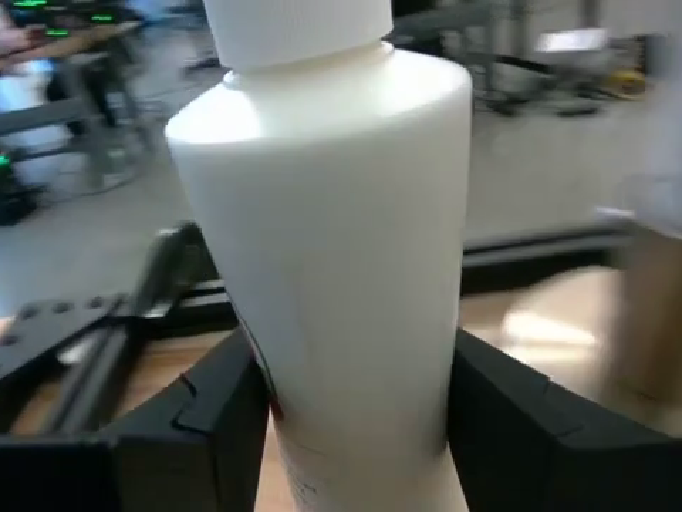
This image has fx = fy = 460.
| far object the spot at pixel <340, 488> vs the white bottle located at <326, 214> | spot at pixel <340, 488> |
